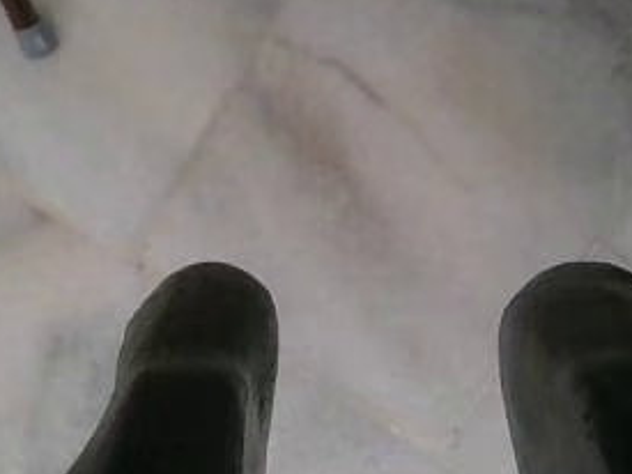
[request] Is distance camera to point (550, 222) smaller than 880 mm? (yes/no)
[reply] yes
[request] Find the distance between point (463, 332) and the camera. No need to be exact.
[reply] 656 mm, roughly.
[request] I want to know how far point (446, 21) is from the camera. No need to be exact.
[reply] That's 656 mm.
[request] how far away is point (391, 116) from the camera in this shot
No need to be exact.
[reply] About 664 mm.
